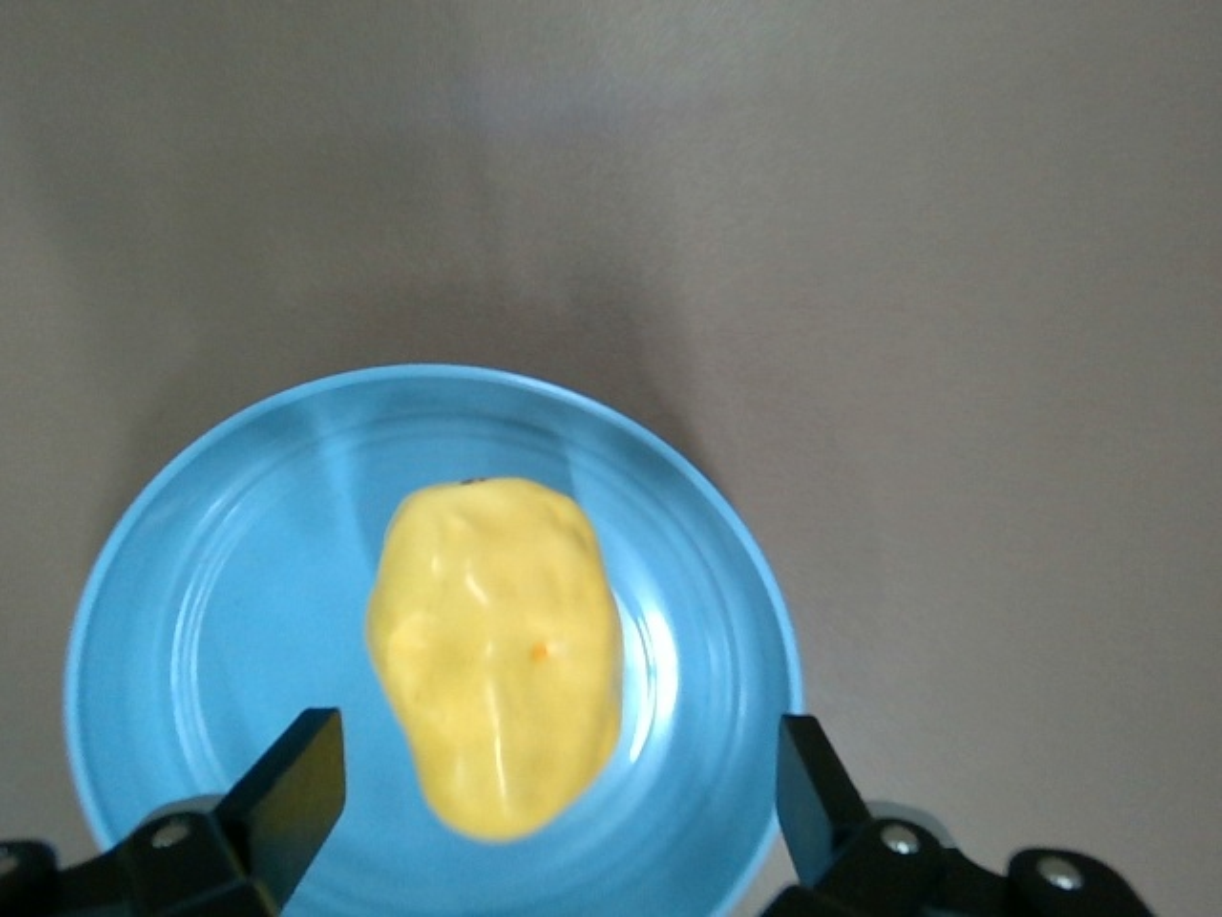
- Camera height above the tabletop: 8.4 in
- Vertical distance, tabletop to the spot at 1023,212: 0.0 in
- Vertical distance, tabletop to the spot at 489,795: 2.3 in
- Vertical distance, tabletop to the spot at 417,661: 2.3 in
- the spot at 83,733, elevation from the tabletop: 0.8 in
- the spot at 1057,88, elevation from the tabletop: 0.0 in
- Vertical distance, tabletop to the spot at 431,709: 2.3 in
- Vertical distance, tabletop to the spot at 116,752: 0.6 in
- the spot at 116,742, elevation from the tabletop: 0.6 in
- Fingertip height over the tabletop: 2.4 in
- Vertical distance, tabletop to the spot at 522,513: 1.6 in
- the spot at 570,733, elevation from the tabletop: 2.1 in
